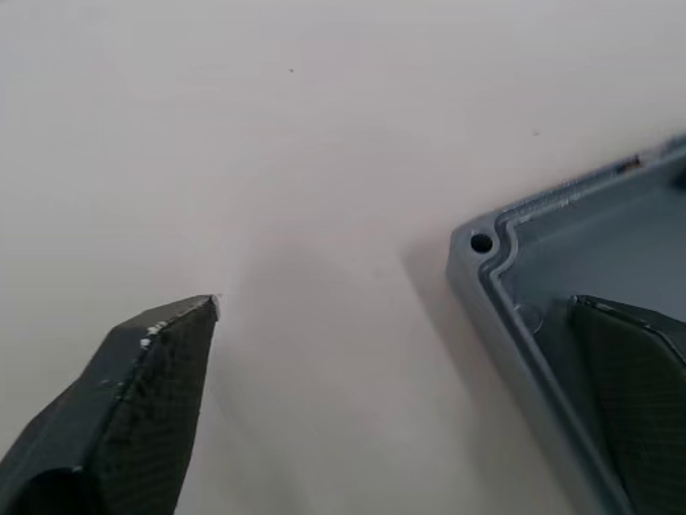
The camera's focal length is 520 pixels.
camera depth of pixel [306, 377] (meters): 0.101
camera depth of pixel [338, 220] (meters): 0.115
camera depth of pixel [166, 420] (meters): 0.072
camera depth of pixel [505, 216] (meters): 0.101
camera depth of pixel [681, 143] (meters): 0.104
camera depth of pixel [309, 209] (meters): 0.117
